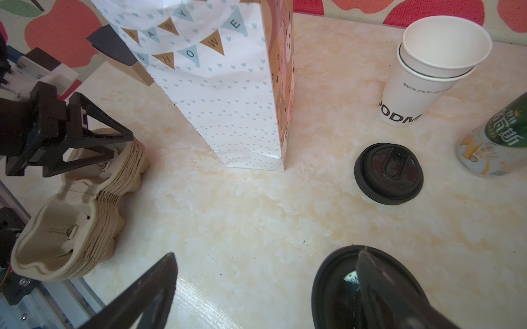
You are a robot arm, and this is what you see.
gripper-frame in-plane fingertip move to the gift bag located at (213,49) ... 3.7 centimetres to the left / 9.2 centimetres up
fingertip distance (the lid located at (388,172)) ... 24.9 centimetres
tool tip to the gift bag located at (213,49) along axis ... 9.1 centimetres
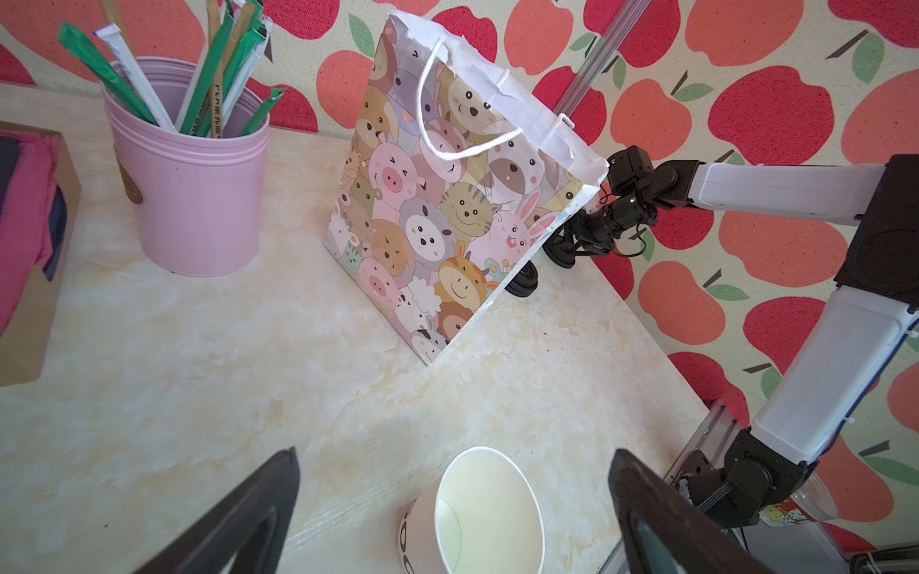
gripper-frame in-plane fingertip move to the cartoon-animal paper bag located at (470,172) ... 1.9 centimetres to the right / 4.1 centimetres up
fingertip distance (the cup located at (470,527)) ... 28.5 centimetres
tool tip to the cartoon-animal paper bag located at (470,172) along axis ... 22.5 centimetres
